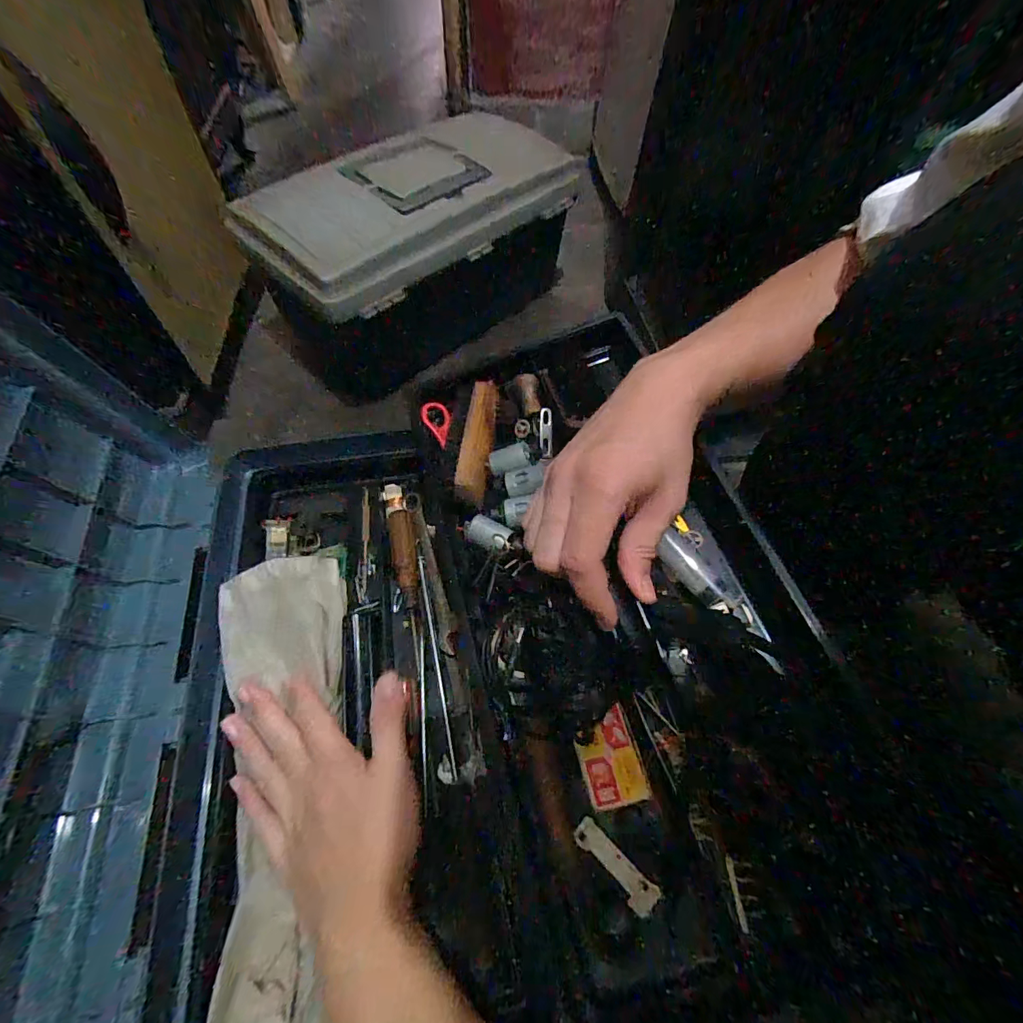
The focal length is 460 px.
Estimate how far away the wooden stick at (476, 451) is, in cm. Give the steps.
Edges: (489, 380), (467, 503)
Physical span ≈ 10.0 cm
Span in pixels = √((489 − 467)² + (503 − 380)²) = 125 px
Distance from the camera = focal length × physical span / span in pixels = 460 × 10.0 / 125 = 36.8 cm
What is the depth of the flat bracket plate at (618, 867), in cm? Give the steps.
Edges: (576, 827), (654, 908)
Physical span ≈ 6.4 cm
Span in pixels = √((654 − 576)² + (908 − 827)²) = 112 px
Distance from the camera = focal length × physical span / span in pixels = 460 × 6.4 / 112 = 26.3 cm
